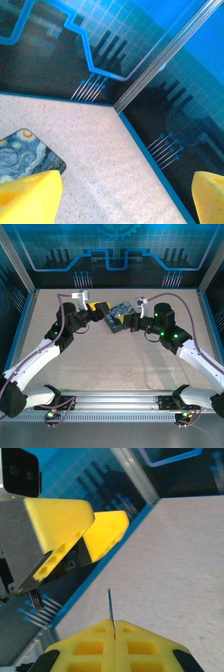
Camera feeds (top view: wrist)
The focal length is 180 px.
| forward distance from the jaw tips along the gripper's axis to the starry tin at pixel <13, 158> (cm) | 19.1 |
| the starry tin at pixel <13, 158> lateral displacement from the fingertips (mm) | left 209 |
